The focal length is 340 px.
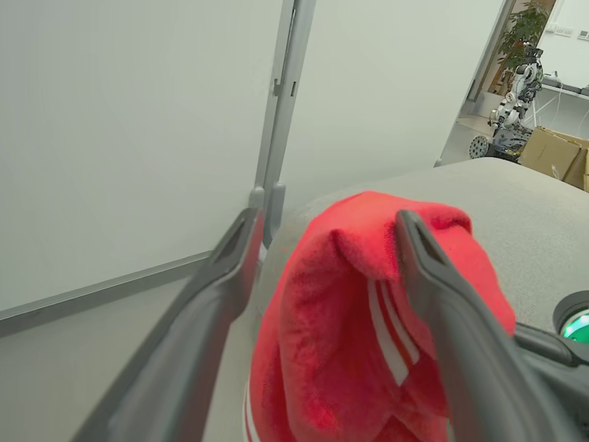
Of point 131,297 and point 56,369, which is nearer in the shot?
point 56,369

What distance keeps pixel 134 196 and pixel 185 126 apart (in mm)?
162

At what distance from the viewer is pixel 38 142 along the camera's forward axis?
0.504 metres

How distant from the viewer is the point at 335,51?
2.561 ft

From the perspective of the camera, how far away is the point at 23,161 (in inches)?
19.81

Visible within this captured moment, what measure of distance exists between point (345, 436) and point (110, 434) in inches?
3.24

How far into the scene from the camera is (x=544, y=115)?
3.096m

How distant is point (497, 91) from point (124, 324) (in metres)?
4.973

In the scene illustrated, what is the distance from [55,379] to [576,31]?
14.144 feet

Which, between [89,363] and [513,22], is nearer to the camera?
[89,363]

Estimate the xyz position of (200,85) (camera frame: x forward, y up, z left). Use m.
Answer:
(0.617, 0.252, 0.172)

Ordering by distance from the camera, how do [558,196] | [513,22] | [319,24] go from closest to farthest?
[319,24]
[558,196]
[513,22]

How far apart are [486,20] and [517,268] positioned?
44.82 inches

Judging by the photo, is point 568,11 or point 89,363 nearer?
point 89,363

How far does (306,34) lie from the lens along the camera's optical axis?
0.700m

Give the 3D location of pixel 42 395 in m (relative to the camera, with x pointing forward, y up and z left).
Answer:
(0.566, -0.281, 0.405)

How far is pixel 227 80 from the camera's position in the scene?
2.123 ft

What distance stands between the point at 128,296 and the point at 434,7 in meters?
1.136

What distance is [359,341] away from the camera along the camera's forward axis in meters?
0.113

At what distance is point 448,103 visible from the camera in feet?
4.205

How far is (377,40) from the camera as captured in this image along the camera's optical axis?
848mm

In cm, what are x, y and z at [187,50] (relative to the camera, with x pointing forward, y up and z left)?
(57.0, 29.5, 18.3)

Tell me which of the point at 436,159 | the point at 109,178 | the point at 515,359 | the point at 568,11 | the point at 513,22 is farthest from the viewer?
the point at 513,22
